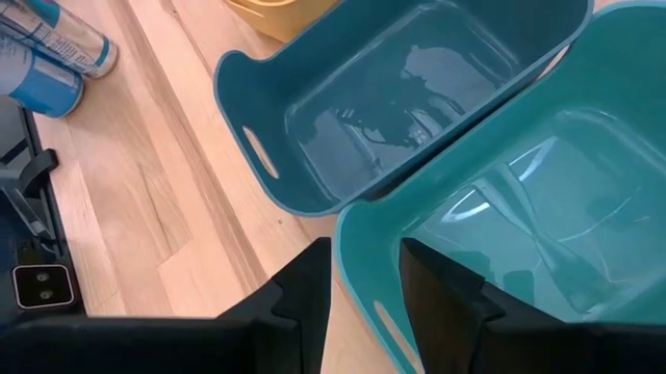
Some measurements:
the teal tray at (358, 224) along-axis distance ahead of gripper (meters): 0.080
